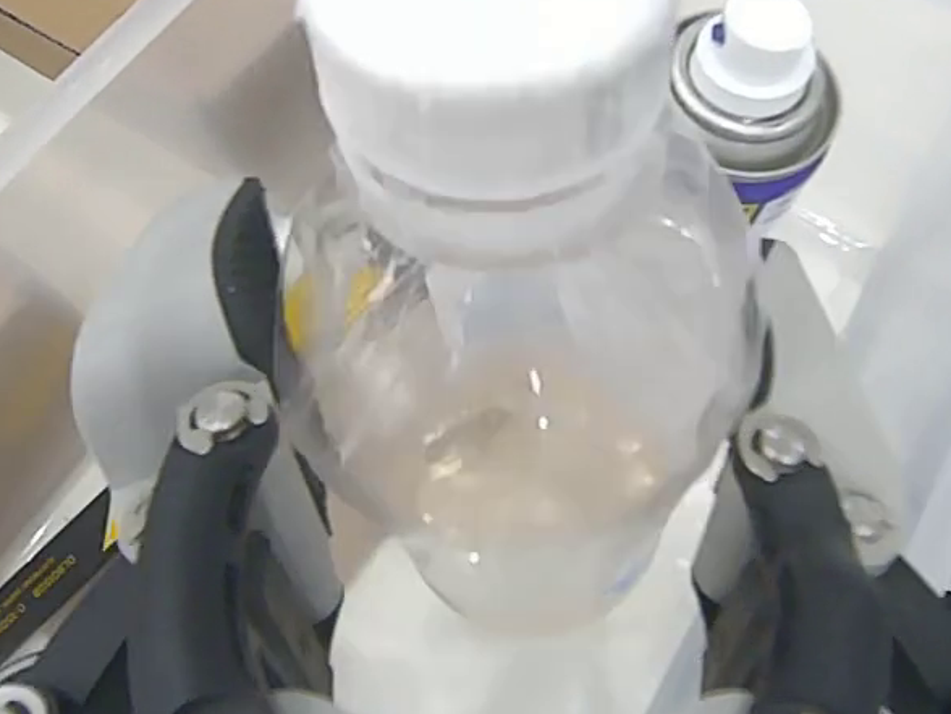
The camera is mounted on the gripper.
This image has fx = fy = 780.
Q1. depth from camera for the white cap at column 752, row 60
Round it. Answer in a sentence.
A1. Seen from the camera, the white cap at column 752, row 60 lies at a depth of 14 cm.

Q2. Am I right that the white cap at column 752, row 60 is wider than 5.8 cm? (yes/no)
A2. no

